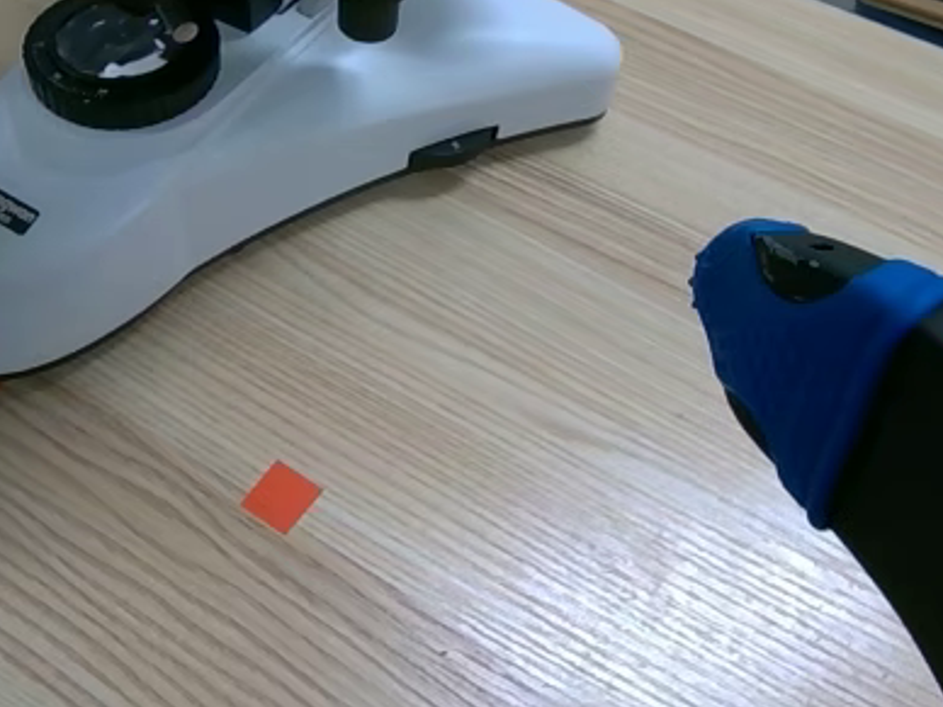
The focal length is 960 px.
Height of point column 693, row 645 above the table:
0 centimetres.
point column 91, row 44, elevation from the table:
8 centimetres.
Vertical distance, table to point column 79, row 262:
5 centimetres.
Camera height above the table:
30 centimetres.
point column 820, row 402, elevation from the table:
22 centimetres.
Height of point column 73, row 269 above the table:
5 centimetres.
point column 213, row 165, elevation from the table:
6 centimetres.
